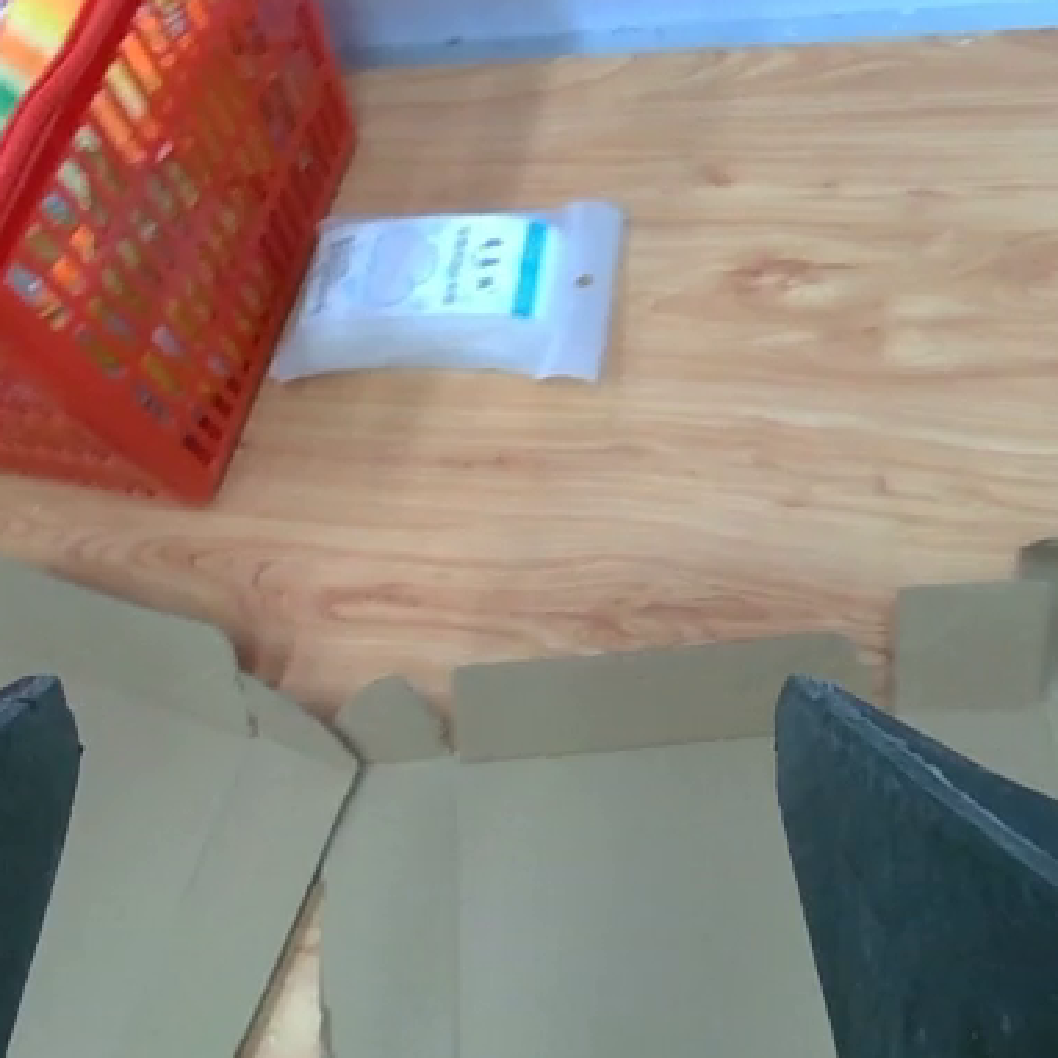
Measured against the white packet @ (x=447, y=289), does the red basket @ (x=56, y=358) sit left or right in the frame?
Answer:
left
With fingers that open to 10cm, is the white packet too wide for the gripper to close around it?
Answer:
nope
